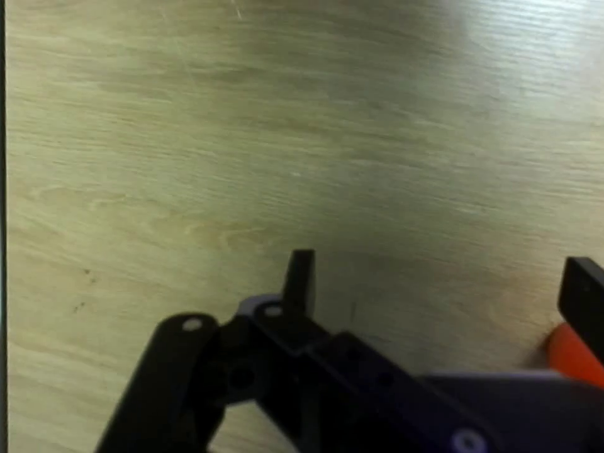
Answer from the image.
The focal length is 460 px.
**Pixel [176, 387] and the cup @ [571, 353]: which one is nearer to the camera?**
pixel [176, 387]

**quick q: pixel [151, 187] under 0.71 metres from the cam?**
yep

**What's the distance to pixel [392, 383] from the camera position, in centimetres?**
8.3 centimetres

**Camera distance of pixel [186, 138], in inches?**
13.1 inches

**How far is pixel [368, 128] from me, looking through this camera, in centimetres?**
29.9 centimetres

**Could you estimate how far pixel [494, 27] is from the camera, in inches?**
10.5 inches

